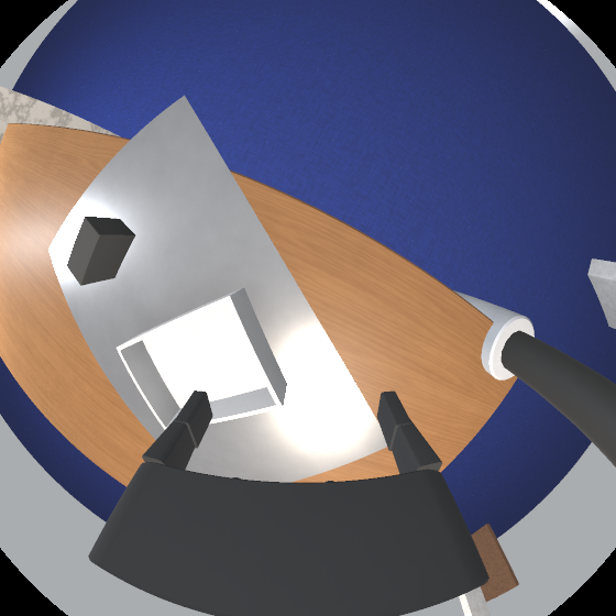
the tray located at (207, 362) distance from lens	253 mm
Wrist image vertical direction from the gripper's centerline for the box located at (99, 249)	Up
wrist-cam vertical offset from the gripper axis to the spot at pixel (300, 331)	5 mm up
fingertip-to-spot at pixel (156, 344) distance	207 mm
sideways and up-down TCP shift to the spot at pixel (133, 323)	208 mm to the left, 9 mm up
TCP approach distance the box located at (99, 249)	71 mm
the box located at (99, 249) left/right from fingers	201 mm to the left
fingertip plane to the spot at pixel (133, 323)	119 mm
